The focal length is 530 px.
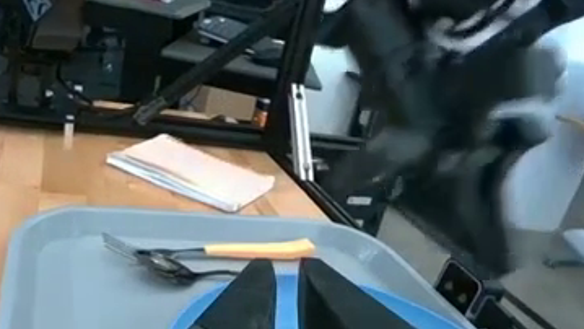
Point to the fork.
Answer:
(254, 248)

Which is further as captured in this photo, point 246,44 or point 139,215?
point 246,44

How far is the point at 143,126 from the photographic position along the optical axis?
788mm

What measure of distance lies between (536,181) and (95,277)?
3296mm

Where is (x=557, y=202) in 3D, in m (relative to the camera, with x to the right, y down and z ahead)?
(1.567, 0.233, 3.309)

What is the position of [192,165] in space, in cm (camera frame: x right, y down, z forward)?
(-13.5, 0.1, 69.8)

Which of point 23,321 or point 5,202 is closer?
point 23,321

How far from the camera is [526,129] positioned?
348 millimetres

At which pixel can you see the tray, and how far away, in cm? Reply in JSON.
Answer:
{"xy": [59, 298], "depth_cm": 38.1}

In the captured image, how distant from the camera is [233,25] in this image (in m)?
1.450

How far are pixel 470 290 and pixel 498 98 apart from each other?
20.1cm

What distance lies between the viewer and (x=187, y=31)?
1313mm

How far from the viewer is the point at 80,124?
0.739 metres

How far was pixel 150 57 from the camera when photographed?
1199 millimetres

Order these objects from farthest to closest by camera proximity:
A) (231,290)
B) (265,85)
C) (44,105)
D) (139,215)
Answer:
(265,85), (44,105), (139,215), (231,290)

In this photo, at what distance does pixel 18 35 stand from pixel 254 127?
38.7 cm

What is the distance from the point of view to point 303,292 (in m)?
0.093

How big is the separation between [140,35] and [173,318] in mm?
917

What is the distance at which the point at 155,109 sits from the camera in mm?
789
